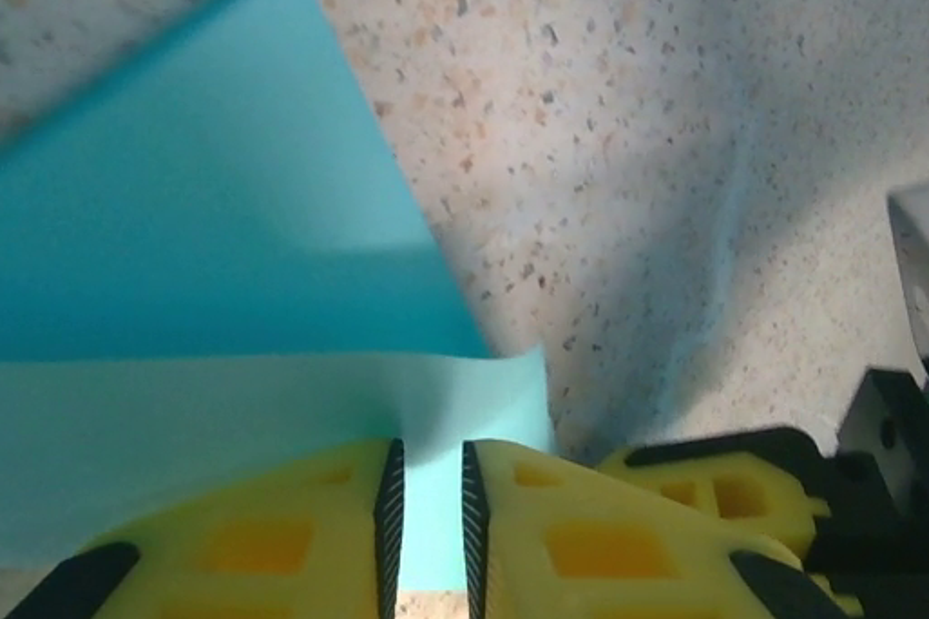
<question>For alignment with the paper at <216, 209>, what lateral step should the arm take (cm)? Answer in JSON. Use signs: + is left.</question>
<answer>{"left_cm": 2.5}</answer>
